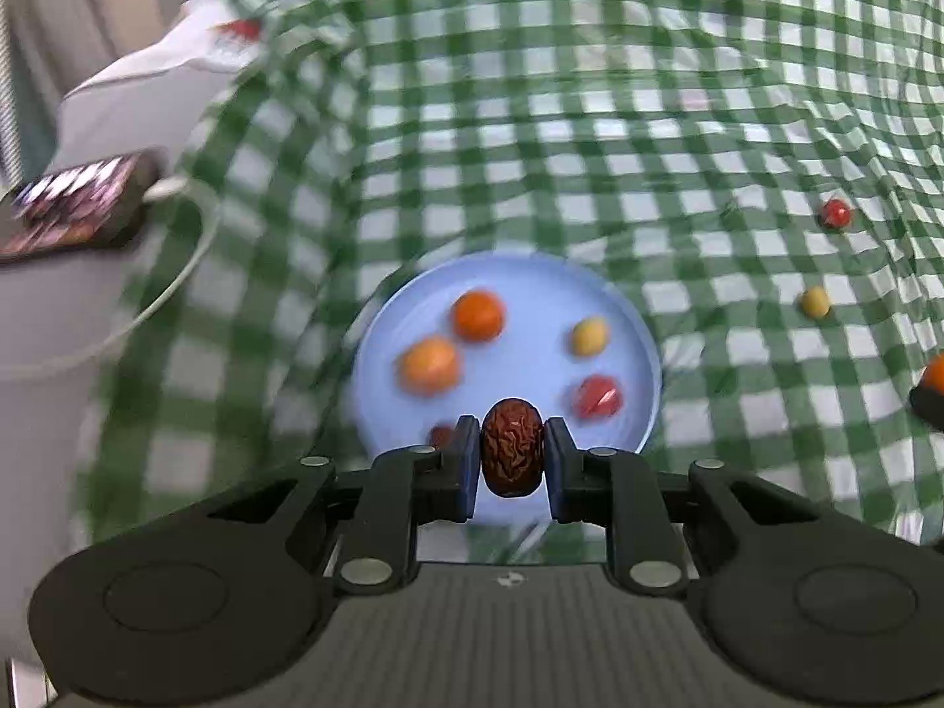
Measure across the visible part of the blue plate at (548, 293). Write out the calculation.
Actual size ≈ 20.3 cm
Opposite edges: (357, 354), (656, 349)
Size in the image = √((656 - 357)² + (354 - 349)²) = 299 px
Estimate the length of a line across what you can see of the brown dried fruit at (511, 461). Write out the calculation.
Actual size ≈ 2.8 cm
Opposite edges: (511, 398), (511, 496)
Size in the image = 496 - 398 = 98 px
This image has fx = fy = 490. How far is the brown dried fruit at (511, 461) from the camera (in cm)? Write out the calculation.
Depth = focal length · actual size / size in the image = 490 · 2.8 / 98 = 14.0 cm
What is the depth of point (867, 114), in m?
0.54
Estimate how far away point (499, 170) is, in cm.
46.8
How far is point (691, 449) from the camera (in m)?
0.31
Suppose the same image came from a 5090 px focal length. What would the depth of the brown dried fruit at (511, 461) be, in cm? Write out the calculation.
Depth = focal length · actual size / size in the image = 5090 · 2.8 / 98 = 145.4 cm
